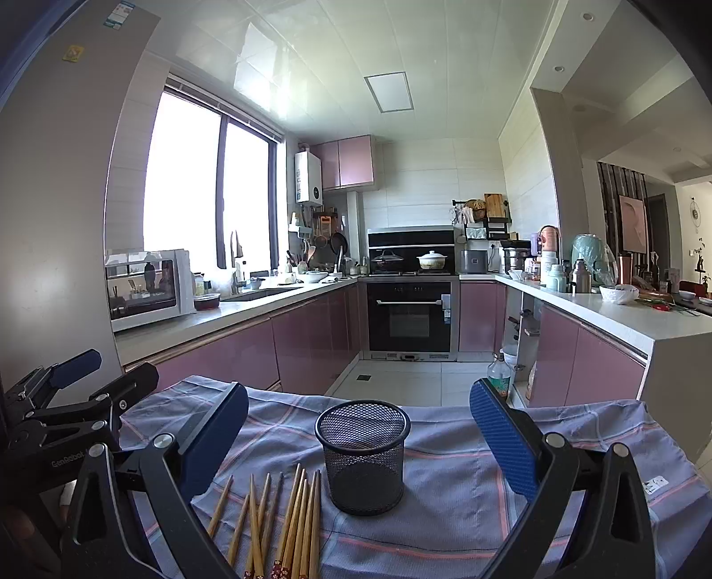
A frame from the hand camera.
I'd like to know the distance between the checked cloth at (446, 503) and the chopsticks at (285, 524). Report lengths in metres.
0.166 metres
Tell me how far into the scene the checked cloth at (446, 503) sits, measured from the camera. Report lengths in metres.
0.223 metres
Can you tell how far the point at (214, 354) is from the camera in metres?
0.826 metres
